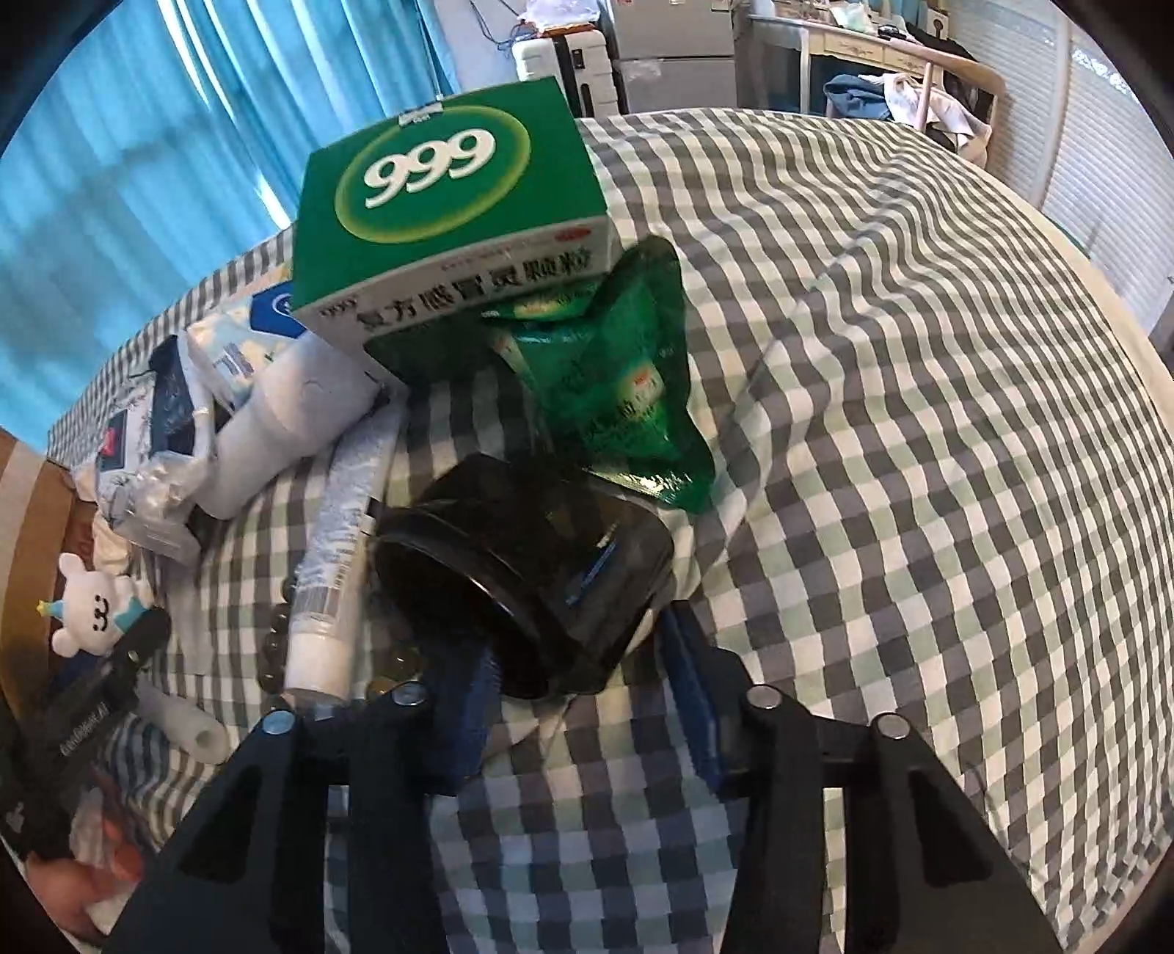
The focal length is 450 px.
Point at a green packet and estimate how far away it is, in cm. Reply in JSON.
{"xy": [601, 356], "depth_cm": 11.0}
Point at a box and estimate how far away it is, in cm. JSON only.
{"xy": [470, 200], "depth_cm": 9.6}
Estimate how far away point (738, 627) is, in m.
0.114
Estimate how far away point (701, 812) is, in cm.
9.3
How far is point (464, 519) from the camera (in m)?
0.091
